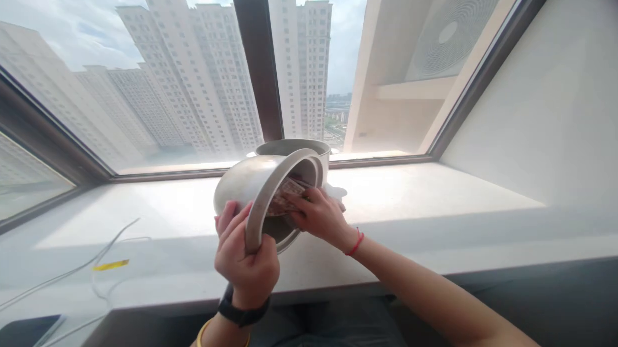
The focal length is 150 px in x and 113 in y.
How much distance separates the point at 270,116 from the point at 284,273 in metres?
0.561

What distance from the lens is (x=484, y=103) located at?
569 mm

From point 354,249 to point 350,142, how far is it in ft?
4.964

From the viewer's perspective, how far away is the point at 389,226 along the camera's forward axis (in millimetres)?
412

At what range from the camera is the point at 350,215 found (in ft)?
1.468

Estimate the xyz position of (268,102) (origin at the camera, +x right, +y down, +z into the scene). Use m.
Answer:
(-0.131, -0.299, 0.483)

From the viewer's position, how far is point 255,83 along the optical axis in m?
0.445

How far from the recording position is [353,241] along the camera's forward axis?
0.838ft

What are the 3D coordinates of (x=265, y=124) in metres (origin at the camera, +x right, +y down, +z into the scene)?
(-0.152, -0.227, 0.527)

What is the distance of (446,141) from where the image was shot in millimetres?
700

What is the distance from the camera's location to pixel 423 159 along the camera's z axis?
77.8cm

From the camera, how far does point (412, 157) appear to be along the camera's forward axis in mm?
775

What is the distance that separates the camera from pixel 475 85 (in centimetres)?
56.0

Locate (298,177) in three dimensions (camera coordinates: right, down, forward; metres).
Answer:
(-0.026, 0.012, 0.371)
